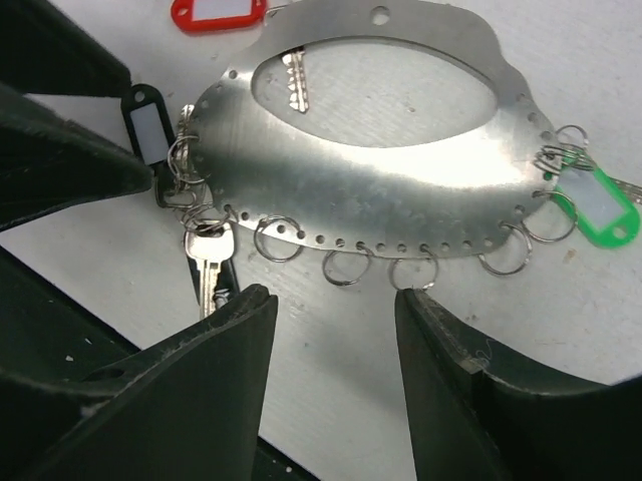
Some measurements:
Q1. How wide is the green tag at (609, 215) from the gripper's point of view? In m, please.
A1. 0.02m.

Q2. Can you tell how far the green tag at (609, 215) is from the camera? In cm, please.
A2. 19cm.

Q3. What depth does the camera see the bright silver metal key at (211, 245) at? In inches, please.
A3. 9in.

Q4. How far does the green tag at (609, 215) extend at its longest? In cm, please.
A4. 4cm.

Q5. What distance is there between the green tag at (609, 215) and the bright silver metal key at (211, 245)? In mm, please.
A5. 184mm.

